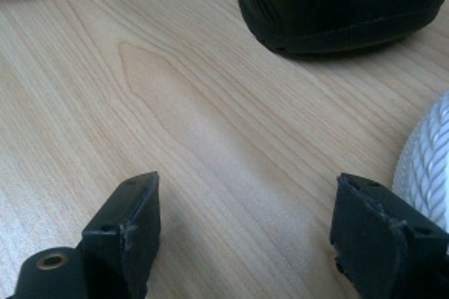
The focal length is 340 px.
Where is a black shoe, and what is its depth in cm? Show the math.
Location: (297, 26)
Edges: (249, 26), (421, 26)
Size in pixels = 421 - 249 = 172 px
Actual size ~ 7.2 cm
Distance = focal length * actual size / size in pixels = 340 * 7.2 / 172 = 14.2 cm
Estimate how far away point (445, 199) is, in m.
0.079
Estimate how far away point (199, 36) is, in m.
0.159
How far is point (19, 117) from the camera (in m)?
0.135
